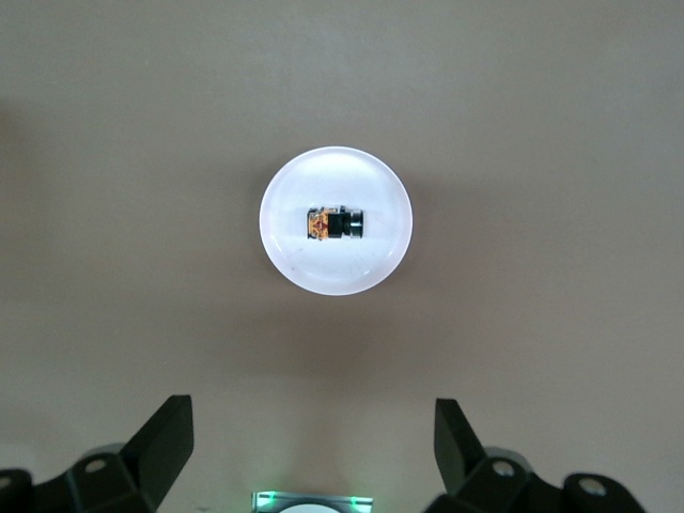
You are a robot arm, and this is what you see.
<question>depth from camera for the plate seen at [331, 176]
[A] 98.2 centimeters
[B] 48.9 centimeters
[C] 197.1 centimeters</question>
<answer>[B] 48.9 centimeters</answer>
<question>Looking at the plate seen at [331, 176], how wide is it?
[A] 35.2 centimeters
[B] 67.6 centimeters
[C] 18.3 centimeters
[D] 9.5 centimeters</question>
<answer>[C] 18.3 centimeters</answer>
